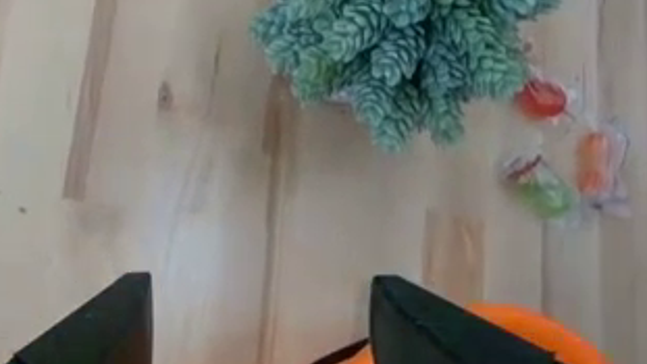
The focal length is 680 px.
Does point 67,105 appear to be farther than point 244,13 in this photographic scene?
No

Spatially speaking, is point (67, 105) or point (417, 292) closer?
point (417, 292)

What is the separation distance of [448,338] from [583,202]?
43.1 cm

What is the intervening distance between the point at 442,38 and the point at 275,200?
132mm

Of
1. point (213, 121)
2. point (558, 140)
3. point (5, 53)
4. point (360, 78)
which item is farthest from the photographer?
point (558, 140)

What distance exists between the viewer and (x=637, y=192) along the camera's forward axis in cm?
51.1

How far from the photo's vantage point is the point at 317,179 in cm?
40.8

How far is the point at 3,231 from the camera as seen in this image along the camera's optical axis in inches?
12.82

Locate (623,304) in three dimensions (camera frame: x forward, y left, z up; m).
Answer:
(0.486, -0.195, -0.082)

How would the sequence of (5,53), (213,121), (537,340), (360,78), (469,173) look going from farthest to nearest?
(469,173) → (213,121) → (5,53) → (360,78) → (537,340)

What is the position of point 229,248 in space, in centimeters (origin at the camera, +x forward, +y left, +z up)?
(37.6, 5.3, -3.7)

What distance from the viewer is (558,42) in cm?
50.8

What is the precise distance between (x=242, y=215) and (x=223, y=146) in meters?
0.04

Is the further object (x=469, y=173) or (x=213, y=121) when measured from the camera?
(x=469, y=173)

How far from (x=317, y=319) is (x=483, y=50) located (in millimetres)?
172

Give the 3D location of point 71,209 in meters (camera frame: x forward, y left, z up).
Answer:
(0.343, 0.134, -0.014)

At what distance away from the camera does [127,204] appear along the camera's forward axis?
1.168 ft

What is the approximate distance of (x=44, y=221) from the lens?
13.22 inches

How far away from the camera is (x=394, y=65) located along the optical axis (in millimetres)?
309

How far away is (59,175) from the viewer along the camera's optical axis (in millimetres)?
343

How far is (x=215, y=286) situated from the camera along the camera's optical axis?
0.37m

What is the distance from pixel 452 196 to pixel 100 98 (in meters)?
0.23
